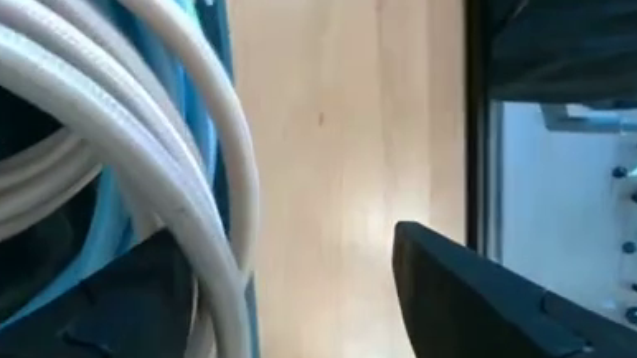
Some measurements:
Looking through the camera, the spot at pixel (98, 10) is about 7.7cm away.
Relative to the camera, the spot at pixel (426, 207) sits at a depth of 35.8cm.
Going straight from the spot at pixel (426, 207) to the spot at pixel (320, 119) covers 11.7cm.
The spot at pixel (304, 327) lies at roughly 28.6cm from the camera.
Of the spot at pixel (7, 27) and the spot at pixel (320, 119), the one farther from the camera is the spot at pixel (320, 119).
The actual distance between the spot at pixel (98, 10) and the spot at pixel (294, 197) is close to 19.7cm.
